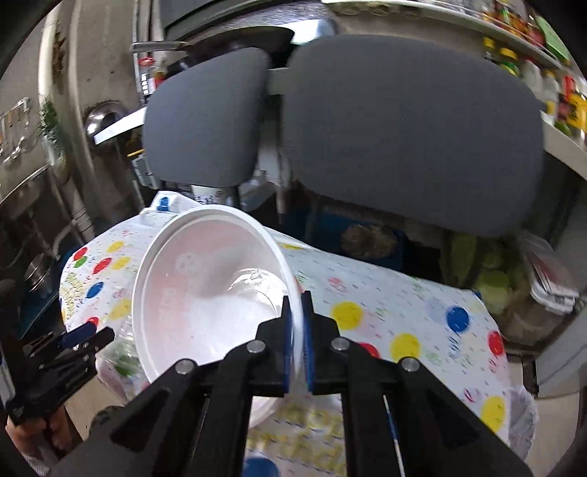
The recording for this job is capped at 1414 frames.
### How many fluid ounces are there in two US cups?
16 fluid ounces

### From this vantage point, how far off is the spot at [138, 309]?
15.4 centimeters.

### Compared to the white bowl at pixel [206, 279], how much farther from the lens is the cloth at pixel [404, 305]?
8.6 centimeters.

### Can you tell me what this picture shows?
A black gripper holds a white bowl over a table with a colourful polka-dot cover, with two grey chair backs and kitchen items around it.

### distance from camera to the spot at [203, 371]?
6.7 centimeters.

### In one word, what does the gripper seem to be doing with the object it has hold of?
Lifting

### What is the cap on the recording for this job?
1414 frames

